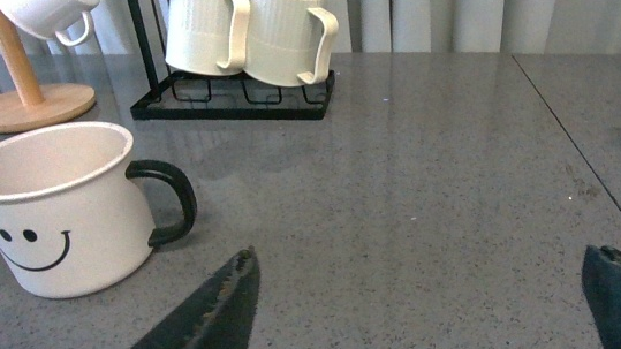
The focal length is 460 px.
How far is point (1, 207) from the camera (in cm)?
24.4
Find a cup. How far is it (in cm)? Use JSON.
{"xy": [69, 207], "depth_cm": 25.7}
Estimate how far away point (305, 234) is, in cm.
34.2
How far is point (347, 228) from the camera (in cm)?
34.8
